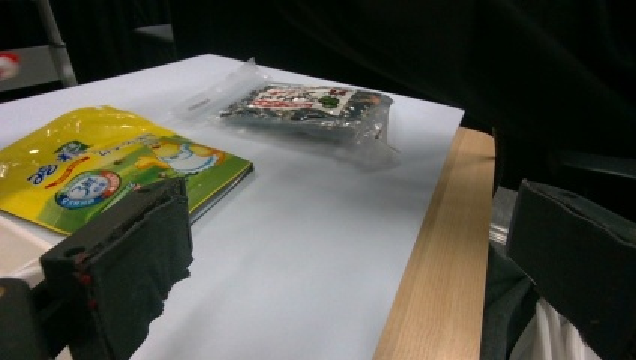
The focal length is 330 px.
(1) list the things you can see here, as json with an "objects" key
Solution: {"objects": ["yellow and green packet", "clear plastic package with dark contents", "white table surface", "wooden strip", "dark gripper fingers", "black cloth"]}
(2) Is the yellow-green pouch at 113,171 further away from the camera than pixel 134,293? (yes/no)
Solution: Yes.
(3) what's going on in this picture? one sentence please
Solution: a robot gripper with two dark fingers is over a white table that has a yellow and green packet and a clear plastic package on it.
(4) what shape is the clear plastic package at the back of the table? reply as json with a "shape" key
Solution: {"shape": "flat and roughly rectangular"}
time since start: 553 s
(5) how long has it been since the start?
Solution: it's been 553 seconds since the start.
